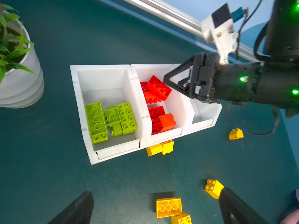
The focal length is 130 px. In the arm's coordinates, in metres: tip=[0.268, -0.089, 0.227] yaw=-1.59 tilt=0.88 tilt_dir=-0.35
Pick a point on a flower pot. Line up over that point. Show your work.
Flower pot: pixel (16, 83)
Spot straight below the gripper: (117, 180)
Gap right in the image ≈ -0.170 m
Gap up in the image ≈ 0.134 m
Image right, in the arm's axes = (cos(yaw), sin(yaw)) = (cos(-1.59), sin(-1.59)) = (-0.019, -1.000)
Image up, in the arm's axes = (-sin(yaw), cos(yaw)) = (1.000, -0.019)
Move = gap right × image right + gap up × image up = -0.170 × (-0.019, -1.000) + 0.134 × (1.000, -0.019) = (0.137, 0.167) m
New position = tip + move = (0.268, -0.089) + (0.137, 0.167) = (0.405, 0.078) m
Length of the move = √(0.137² + 0.167²) = 0.216 m
Lined up to begin with (within 0.02 m)? 0.216 ≥ 0.02, so no
